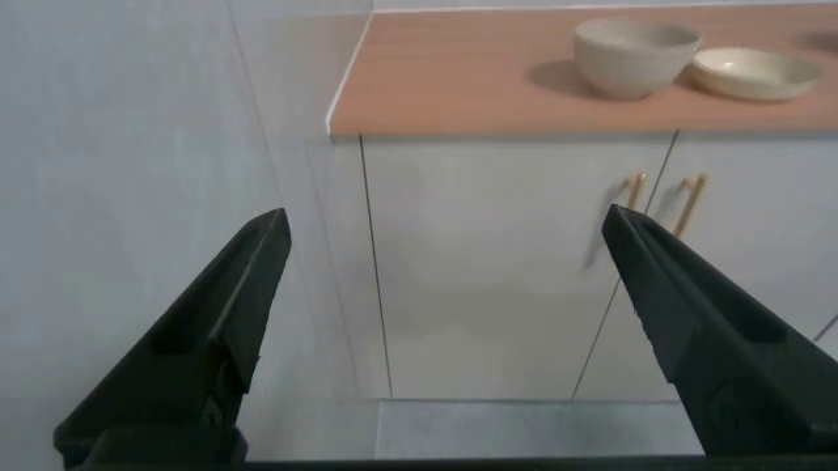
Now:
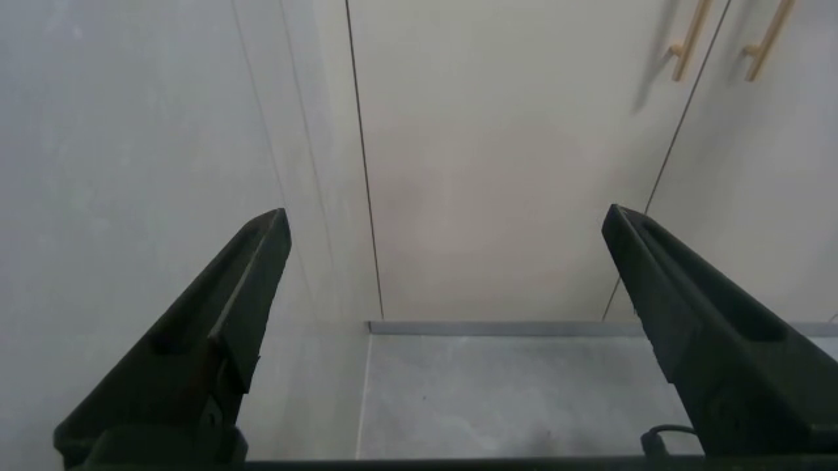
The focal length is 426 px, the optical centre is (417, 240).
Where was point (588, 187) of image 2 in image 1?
[555, 316]
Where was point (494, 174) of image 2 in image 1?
[481, 307]
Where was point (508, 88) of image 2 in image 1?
[491, 259]
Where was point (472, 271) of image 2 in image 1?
[465, 364]
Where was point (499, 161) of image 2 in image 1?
[485, 299]
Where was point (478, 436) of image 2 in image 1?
out of view
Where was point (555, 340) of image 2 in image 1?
[537, 407]
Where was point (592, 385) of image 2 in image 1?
[566, 448]
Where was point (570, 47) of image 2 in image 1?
[536, 239]
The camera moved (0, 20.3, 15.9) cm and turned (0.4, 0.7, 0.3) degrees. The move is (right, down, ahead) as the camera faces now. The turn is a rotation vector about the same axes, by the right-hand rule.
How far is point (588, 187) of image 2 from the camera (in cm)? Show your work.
Same point in image 1: (555, 316)
Lens distortion: small
Without the rotation = (555, 316) rotated by (-0.4, -0.7, -0.3) degrees = (550, 318)
Parallax in y = 318 - 187 = 131 px
Pixels from centre = 318 - 240 = 78 px
Depth = (focal length * move down - pixels from centre * move ahead) / parallax = (426 * 20.3 - 78 * 15.9) / 131 = (8647.8 - 1240.2) / 131 = 7407.6 / 131 = 56.5 cm
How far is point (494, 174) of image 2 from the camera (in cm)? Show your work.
Same point in image 1: (481, 307)
Lens distortion: small
Without the rotation = (481, 307) rotated by (-0.4, -0.7, -0.3) degrees = (476, 310)
Parallax in y = 310 - 174 = 136 px
Pixels from centre = 310 - 240 = 70 px
Depth = (focal length * move down - pixels from centre * move ahead) / parallax = (426 * 20.3 - 70 * 15.9) / 136 = (8647.8 - 1113) / 136 = 7534.8 / 136 = 55.4 cm
